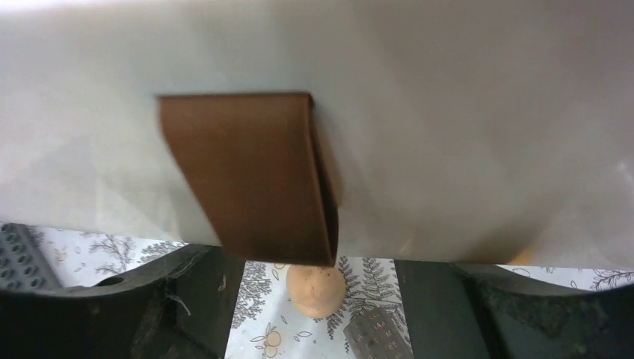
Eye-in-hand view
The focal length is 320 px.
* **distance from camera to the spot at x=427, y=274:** 3.8 inches
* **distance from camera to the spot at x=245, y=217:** 2.9 inches
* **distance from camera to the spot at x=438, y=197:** 2.7 inches
